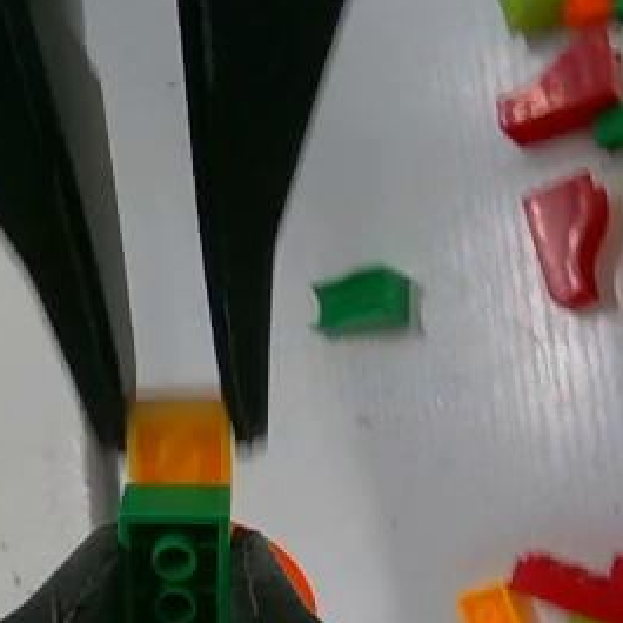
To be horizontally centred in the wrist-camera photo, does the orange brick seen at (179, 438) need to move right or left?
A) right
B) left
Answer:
A
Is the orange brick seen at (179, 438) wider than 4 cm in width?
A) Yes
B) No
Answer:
B
